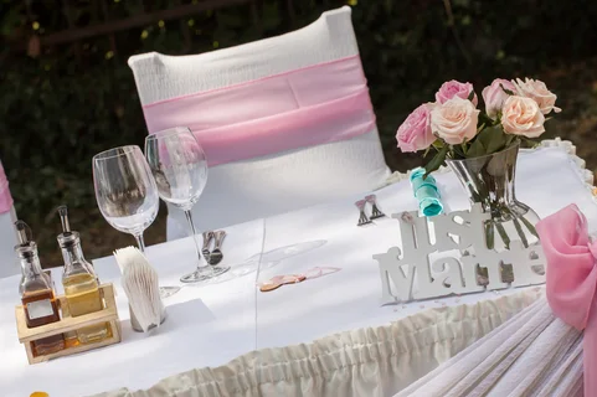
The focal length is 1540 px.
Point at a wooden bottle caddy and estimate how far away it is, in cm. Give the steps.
Location: (71, 326)
Edge pixels: (19, 340), (118, 314)
Apparent size = √((118 − 19)² + (340 − 314)²) = 102 px
Physical size ≈ 14.1 cm
Distance = focal length × physical size ÷ apparent size = 1540 × 14.1 ÷ 102 = 212.9 cm
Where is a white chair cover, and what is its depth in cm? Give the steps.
Location: (276, 169)
Edge pixels: (154, 52), (333, 199)
Apparent size = √((333 − 154)² + (199 − 52)²) = 232 px
Physical size ≈ 48.9 cm
Distance = focal length × physical size ÷ apparent size = 1540 × 48.9 ÷ 232 = 324.6 cm
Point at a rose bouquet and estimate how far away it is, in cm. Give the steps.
Location: (475, 124)
Edge pixels: (396, 139), (555, 102)
Apparent size = √((555 − 396)² + (139 − 102)²) = 163 px
Physical size ≈ 22.4 cm
Distance = focal length × physical size ÷ apparent size = 1540 × 22.4 ÷ 163 = 211.6 cm
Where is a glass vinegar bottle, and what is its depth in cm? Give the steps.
Location: (80, 287)
Edge pixels: (63, 207), (91, 341)
Apparent size = √((91 − 63)² + (341 − 207)²) = 137 px
Physical size ≈ 19.0 cm
Distance = focal length × physical size ÷ apparent size = 1540 × 19.0 ÷ 137 = 213.6 cm
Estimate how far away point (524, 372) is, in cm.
199.5
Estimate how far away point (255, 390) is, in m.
2.016
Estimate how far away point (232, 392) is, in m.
2.007
